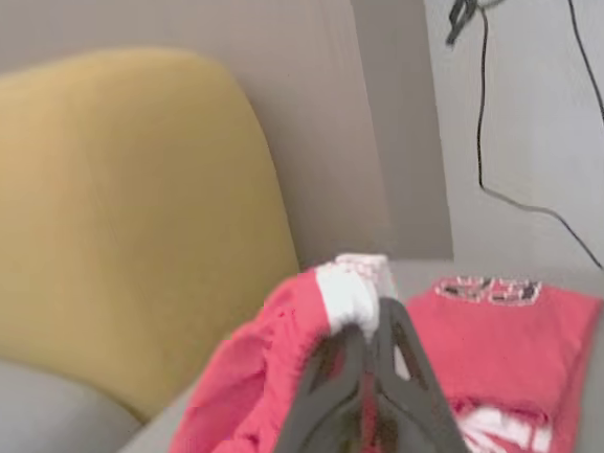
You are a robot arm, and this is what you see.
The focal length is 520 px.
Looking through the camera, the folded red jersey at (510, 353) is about 0.392 m away.
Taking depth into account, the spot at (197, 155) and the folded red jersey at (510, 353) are 0.407 m apart.
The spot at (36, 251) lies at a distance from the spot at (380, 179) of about 0.463 m.
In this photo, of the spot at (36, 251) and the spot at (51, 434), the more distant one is the spot at (36, 251).
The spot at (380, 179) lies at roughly 0.735 m from the camera.
